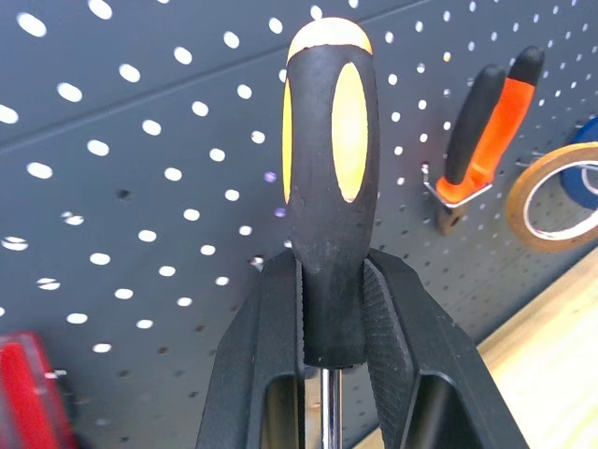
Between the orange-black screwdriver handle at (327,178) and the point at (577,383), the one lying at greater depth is the point at (577,383).
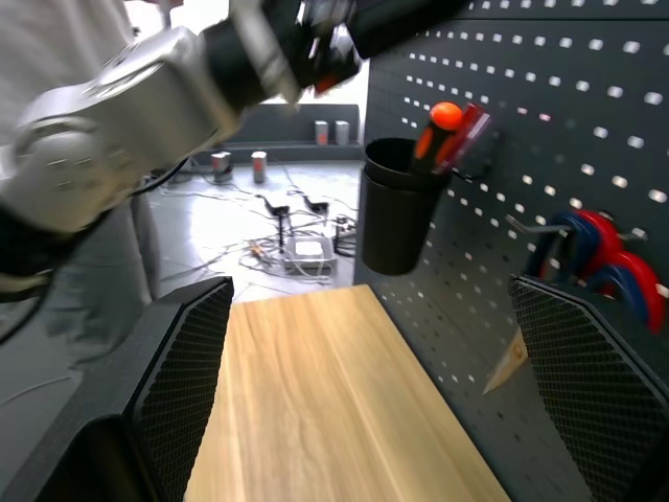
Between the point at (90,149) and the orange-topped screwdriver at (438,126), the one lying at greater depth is the orange-topped screwdriver at (438,126).
